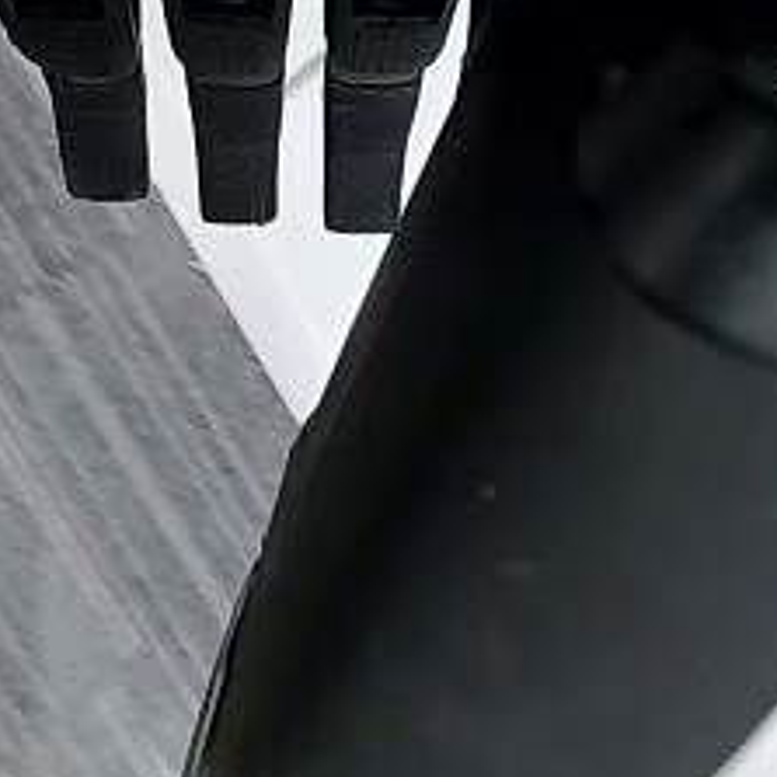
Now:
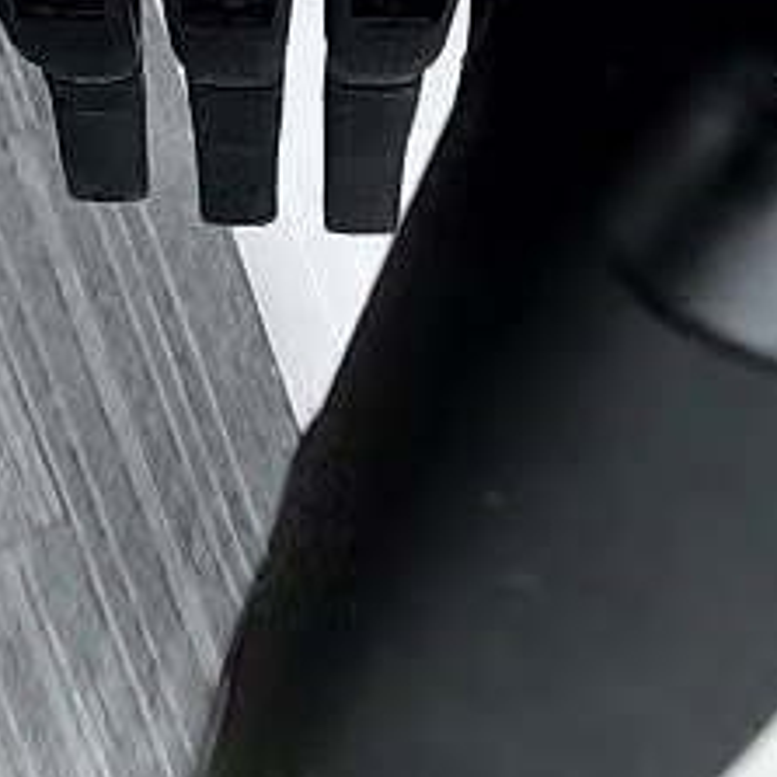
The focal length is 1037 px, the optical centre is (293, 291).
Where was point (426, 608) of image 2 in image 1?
on the gripper
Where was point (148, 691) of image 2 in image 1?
out of view
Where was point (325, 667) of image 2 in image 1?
on the gripper
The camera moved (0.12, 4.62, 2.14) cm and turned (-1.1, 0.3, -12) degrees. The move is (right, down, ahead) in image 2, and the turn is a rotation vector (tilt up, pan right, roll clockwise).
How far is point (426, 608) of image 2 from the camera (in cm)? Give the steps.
Same point in image 1: it moves with the camera, so can't triangulate
Depth ≈ 6.0 cm
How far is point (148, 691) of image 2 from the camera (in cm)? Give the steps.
Same point in image 1: out of view, so can't triangulate
Depth ≈ 61.2 cm
